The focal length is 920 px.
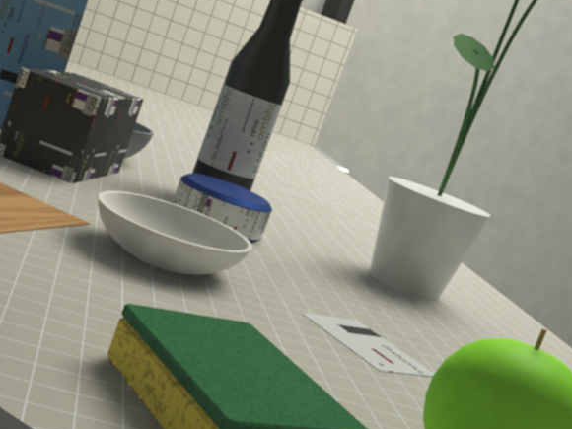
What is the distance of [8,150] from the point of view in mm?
765

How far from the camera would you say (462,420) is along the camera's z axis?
403mm

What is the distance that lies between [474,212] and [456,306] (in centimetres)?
9.5

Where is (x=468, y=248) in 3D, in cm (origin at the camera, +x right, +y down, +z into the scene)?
(16.5, 3.0, 82.7)

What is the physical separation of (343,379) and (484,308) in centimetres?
40.0

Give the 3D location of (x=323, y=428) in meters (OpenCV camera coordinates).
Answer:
(0.015, 0.084, 0.361)

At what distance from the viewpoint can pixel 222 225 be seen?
2.199ft

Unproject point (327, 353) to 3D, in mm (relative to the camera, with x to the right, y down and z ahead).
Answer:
(26, 85, 558)

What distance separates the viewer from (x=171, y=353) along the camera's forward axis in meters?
0.380

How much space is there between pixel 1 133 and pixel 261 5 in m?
1.258

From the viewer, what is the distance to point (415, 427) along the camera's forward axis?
48.5 cm

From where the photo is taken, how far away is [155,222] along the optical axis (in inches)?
26.34

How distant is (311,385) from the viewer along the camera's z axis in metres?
0.405

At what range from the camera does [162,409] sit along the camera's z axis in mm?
374

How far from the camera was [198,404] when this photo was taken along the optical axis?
0.354m
